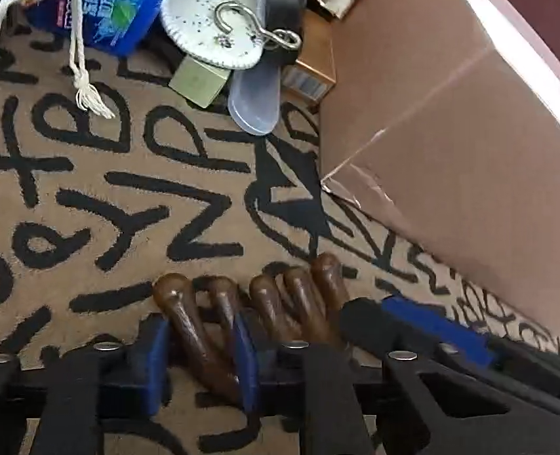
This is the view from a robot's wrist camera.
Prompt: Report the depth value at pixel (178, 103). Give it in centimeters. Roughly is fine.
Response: about 23cm

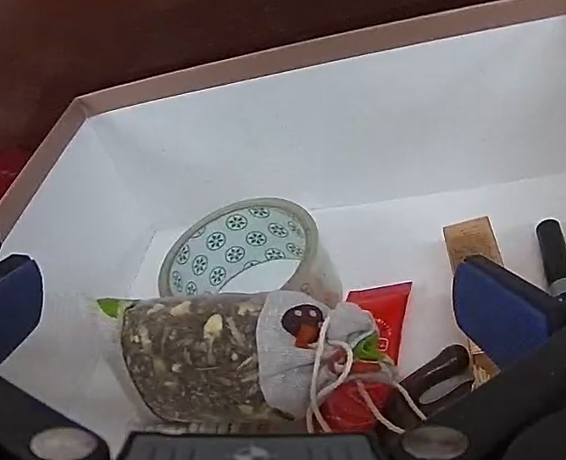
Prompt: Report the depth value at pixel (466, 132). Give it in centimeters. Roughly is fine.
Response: about 35cm

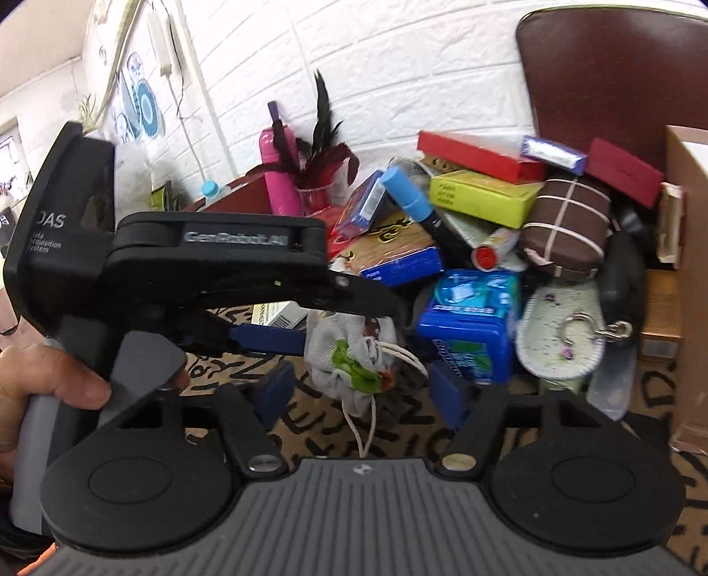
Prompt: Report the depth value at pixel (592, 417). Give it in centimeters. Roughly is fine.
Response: about 6cm

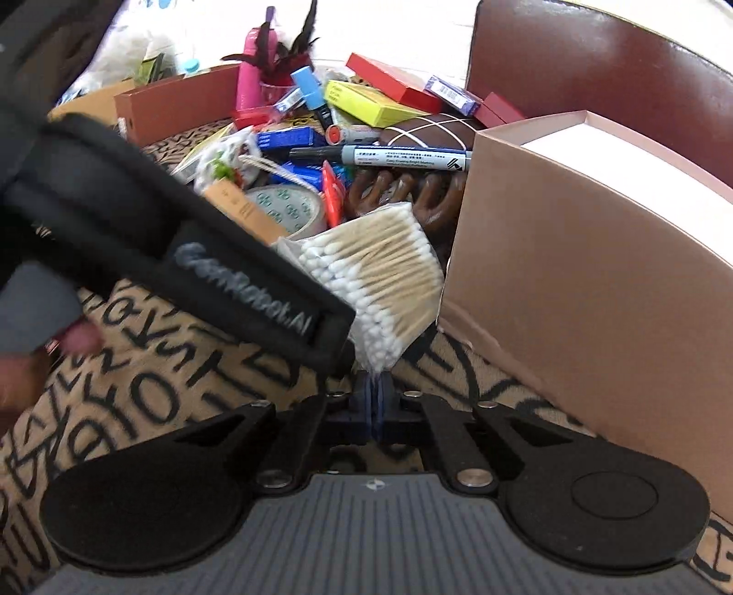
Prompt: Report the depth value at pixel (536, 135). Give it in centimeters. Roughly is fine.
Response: about 18cm

